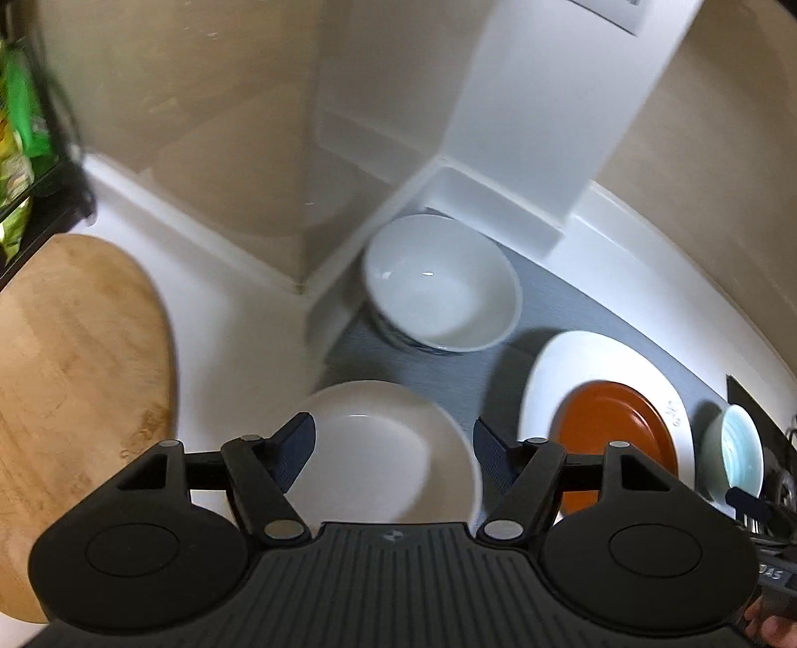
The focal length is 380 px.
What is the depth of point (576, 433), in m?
0.272
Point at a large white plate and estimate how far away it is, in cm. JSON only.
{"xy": [588, 359], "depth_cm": 29.1}
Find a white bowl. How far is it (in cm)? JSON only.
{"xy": [441, 281], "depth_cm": 31.8}
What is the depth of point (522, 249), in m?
0.381
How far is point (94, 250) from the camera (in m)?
0.259
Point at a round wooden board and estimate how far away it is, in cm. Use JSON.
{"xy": [74, 374], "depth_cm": 20.6}
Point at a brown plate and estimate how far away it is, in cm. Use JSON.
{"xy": [612, 428], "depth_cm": 28.4}
